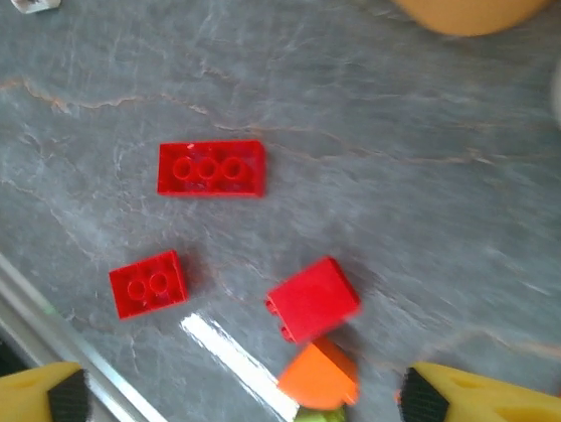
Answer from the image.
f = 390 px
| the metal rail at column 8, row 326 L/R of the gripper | left |
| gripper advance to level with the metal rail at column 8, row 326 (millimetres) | 169 |
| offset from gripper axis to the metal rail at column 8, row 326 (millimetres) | left: 181, down: 124 |
